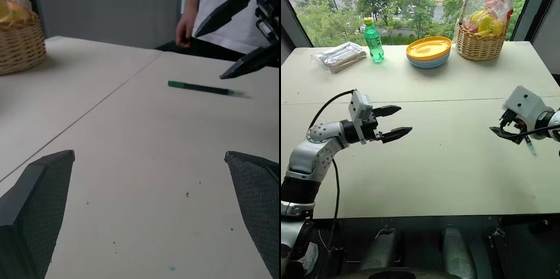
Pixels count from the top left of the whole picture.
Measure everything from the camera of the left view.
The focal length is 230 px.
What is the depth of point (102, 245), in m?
0.18
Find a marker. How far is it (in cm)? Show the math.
Position in the image: (200, 88)
Endpoints: (167, 82), (251, 95)
Apparent span = sqrt((251 - 167)**2 + (95 - 82)**2) = 85 px
Actual span ~ 14.5 cm
Depth = focal length * actual span / apparent span = 230 * 14.5 / 85 = 39.2 cm
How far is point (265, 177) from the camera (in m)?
0.07
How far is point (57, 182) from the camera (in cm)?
8.3
